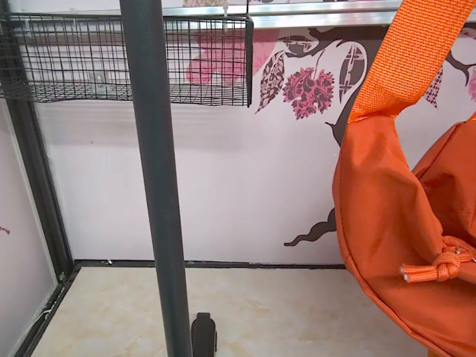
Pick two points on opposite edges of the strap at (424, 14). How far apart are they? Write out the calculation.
Real size ≈ 3.6 cm
Edge pixels: (402, 3), (459, 33)
Size in pixels = √((459 - 402)² + (33 - 3)²) = 64 px
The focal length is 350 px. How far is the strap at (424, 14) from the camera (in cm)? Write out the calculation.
Depth = focal length · real size / size in pixels = 350 · 3.6 / 64 = 19.7 cm
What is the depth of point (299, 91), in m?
0.583
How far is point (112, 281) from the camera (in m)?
0.662
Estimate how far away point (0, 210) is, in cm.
54.7
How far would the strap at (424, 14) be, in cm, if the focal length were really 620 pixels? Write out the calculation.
Depth = focal length · real size / size in pixels = 620 · 3.6 / 64 = 34.9 cm
